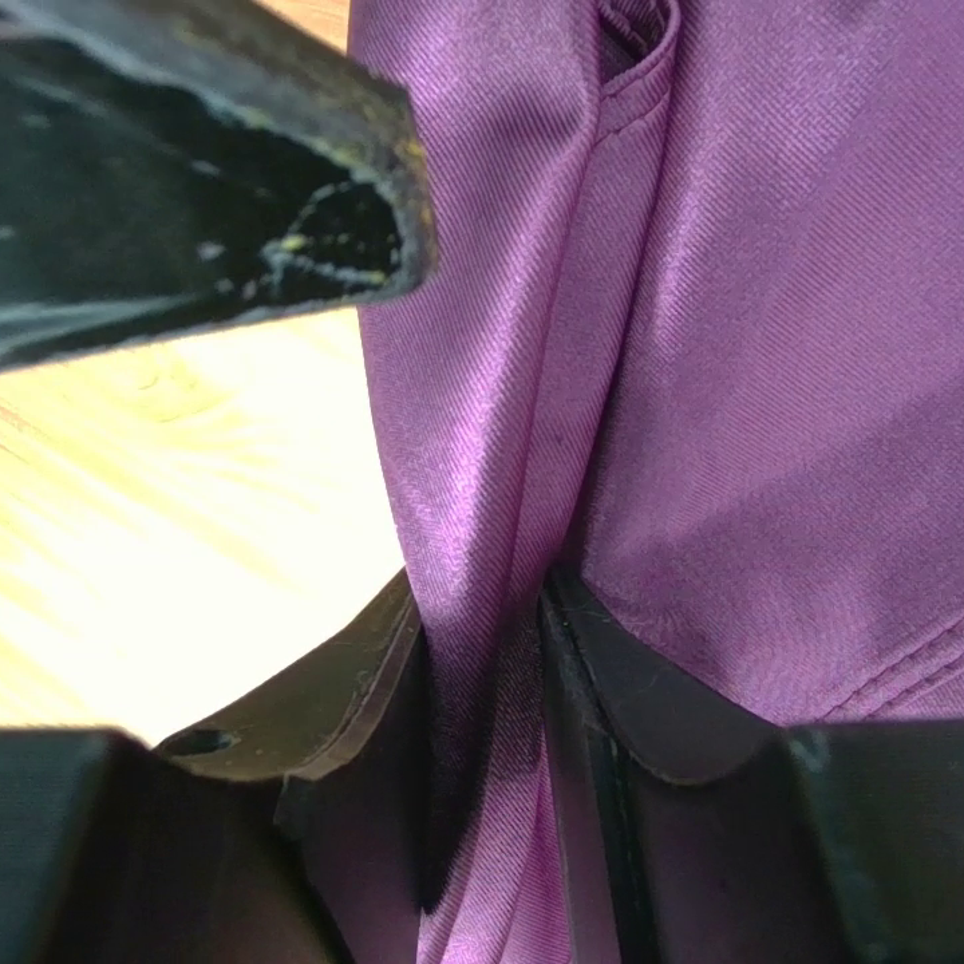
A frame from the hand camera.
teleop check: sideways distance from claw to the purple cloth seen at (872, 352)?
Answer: 50mm to the right.
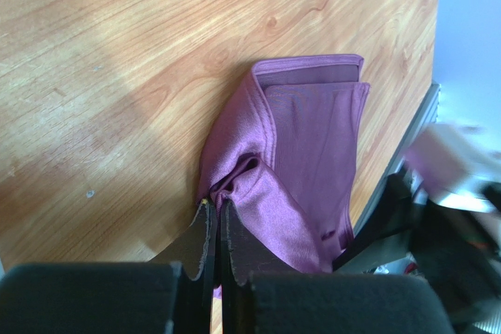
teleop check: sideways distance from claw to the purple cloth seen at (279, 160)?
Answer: 37mm to the right.
